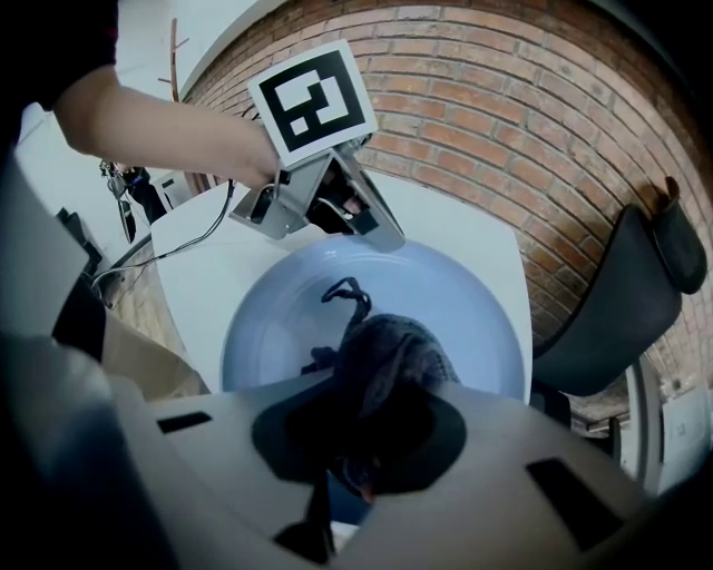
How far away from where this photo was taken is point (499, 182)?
1.046ft

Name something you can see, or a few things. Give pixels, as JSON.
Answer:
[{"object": "bunched dark grey cloth", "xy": [384, 352]}]

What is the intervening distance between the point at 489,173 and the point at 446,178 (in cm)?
11.8

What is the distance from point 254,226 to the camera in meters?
0.15

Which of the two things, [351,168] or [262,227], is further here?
[262,227]

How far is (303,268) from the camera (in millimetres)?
172

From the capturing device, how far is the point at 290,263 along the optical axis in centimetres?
16.3

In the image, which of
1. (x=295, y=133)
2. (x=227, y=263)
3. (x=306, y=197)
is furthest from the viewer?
(x=227, y=263)

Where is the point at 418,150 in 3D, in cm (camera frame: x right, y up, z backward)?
(16.1, 37.2, -38.7)

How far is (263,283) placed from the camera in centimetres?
14.6

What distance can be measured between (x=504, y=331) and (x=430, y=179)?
0.46 m

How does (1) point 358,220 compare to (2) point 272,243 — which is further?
(2) point 272,243

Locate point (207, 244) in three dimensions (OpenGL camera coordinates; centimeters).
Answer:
(-28.0, 7.2, -24.2)

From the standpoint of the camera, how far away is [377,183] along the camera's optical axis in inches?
16.77

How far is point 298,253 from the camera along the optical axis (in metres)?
0.17

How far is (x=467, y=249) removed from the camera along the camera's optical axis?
0.27 m

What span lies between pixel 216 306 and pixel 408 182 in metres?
0.56

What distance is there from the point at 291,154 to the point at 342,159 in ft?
0.11
